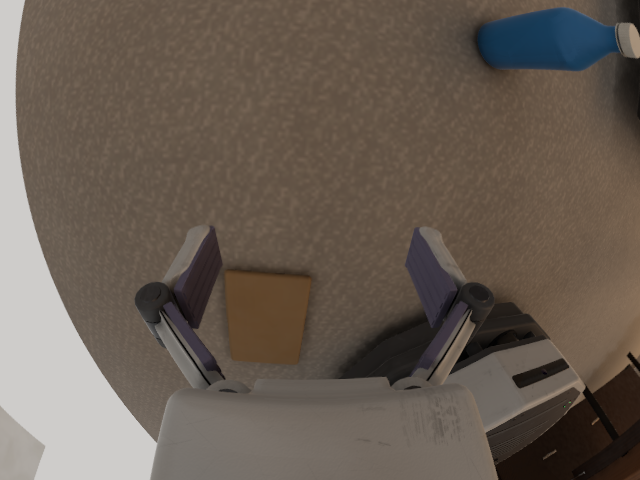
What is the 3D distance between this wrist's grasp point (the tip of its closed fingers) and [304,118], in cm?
22.4

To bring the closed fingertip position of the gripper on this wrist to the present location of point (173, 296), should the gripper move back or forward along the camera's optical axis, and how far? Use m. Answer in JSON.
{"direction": "back", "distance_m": 0.039}

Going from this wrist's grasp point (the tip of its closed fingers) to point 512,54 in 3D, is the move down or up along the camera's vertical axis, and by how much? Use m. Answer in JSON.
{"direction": "up", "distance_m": 0.220}

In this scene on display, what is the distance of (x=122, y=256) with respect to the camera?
1.193ft

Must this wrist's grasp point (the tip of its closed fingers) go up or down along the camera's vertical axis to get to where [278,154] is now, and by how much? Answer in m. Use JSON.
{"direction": "up", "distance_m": 0.106}

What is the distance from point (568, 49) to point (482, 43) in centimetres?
13.8

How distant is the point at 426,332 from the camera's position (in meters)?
0.42

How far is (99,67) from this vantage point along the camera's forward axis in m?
0.23

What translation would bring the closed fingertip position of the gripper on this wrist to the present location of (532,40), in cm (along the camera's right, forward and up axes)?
(22.4, 3.9, 21.1)

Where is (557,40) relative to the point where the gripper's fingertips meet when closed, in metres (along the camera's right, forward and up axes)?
(0.229, 0.009, 0.193)

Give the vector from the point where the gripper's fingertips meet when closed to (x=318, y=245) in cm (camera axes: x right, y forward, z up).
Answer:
(0.0, 25.2, -0.5)

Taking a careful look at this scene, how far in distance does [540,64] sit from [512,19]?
6.4 centimetres

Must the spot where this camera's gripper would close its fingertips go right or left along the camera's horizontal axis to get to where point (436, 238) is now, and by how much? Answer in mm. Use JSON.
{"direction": "right", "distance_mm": 57}

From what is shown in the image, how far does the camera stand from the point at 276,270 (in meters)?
0.40

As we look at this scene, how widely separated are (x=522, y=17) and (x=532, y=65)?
0.06 m

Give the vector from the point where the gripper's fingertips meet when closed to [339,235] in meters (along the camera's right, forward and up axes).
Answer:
(0.030, 0.247, 0.009)

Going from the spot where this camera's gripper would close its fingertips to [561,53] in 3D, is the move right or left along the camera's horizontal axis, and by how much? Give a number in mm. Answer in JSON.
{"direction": "right", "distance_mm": 237}

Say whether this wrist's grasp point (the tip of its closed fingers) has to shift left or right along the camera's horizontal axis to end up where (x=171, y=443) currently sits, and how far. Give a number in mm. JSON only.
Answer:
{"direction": "left", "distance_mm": 26}

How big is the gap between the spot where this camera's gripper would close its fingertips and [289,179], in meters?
0.22

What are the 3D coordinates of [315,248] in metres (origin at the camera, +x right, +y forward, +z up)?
(-0.006, 0.390, -0.012)
